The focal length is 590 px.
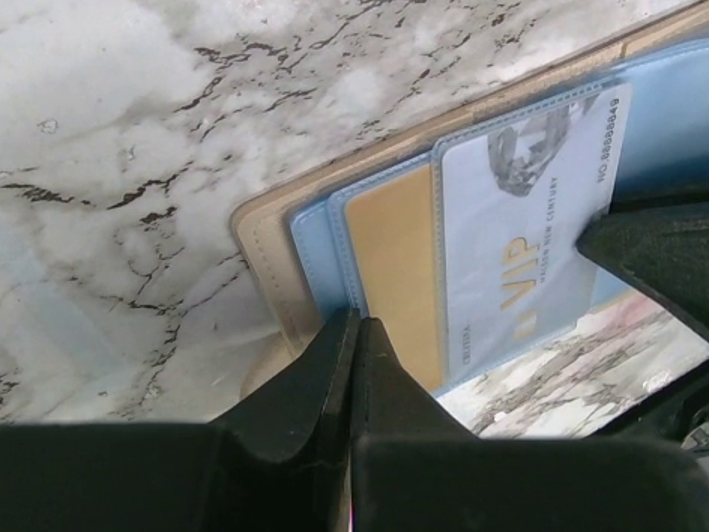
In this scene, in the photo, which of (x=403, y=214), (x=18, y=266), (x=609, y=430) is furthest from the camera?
(x=609, y=430)

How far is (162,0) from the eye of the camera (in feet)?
0.31

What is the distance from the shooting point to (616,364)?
261mm

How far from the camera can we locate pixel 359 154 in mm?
128

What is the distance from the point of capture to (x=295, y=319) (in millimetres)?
148

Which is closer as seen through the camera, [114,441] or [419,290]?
[114,441]

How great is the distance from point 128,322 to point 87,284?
1.4 cm

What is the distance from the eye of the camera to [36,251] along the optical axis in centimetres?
11.1

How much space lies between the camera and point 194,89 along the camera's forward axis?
105 mm

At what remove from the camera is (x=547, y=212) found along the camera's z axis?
0.16 m

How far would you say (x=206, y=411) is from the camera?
15.8 cm

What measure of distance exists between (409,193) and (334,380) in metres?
0.05

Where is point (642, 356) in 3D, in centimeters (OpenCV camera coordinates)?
(13.5, 4.2, 26.9)

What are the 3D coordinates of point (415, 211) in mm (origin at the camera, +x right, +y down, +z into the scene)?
(14, -13, 138)

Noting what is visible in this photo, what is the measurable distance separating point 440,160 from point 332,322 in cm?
4.4

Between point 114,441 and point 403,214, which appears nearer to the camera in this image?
point 114,441

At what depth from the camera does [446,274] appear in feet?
0.51

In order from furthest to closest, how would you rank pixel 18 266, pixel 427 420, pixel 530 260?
pixel 530 260, pixel 18 266, pixel 427 420

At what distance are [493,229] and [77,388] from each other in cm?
10.7

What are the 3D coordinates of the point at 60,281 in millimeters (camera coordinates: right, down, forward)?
(-57, 3, 117)

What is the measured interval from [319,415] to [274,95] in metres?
0.06

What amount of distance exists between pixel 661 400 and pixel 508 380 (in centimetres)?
15.8

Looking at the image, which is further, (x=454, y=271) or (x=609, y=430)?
(x=609, y=430)
